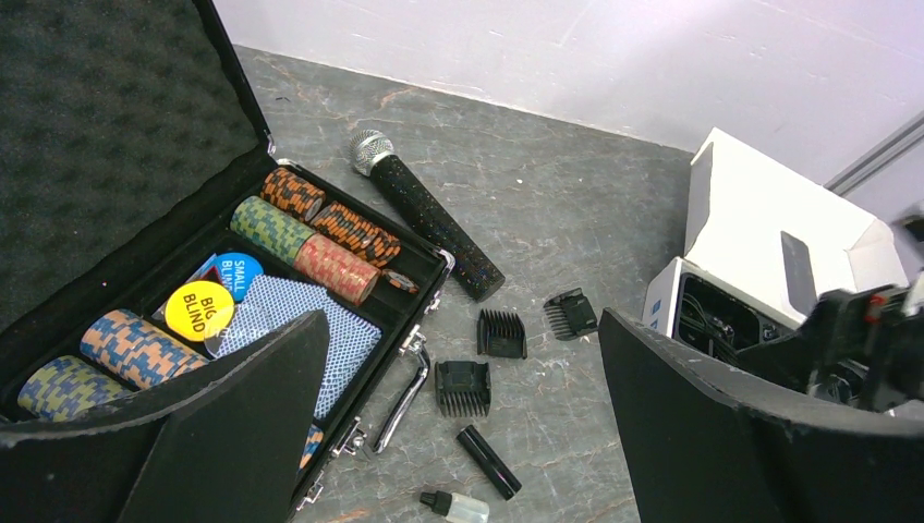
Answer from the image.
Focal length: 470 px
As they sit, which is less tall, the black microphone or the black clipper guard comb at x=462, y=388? black clipper guard comb
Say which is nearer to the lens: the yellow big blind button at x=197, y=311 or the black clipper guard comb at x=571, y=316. yellow big blind button
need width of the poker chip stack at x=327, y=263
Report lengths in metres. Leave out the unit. 0.036
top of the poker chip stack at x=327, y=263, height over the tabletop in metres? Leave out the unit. 0.047
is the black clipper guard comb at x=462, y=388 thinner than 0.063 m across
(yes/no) Yes.
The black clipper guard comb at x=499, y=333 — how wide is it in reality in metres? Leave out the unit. 0.048
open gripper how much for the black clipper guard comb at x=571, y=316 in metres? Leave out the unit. 0.048
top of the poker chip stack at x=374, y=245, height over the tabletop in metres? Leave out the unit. 0.041
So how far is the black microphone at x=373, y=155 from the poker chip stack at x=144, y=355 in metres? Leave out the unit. 0.284
